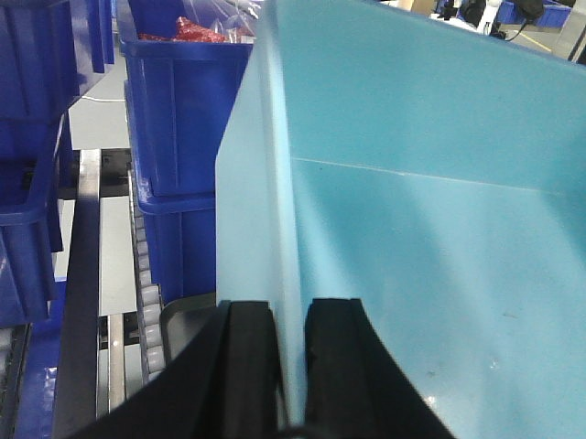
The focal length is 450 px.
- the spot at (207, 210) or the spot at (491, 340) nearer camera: The spot at (491, 340).
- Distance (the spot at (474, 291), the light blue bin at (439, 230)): 38 mm.
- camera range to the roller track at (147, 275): 667 mm.
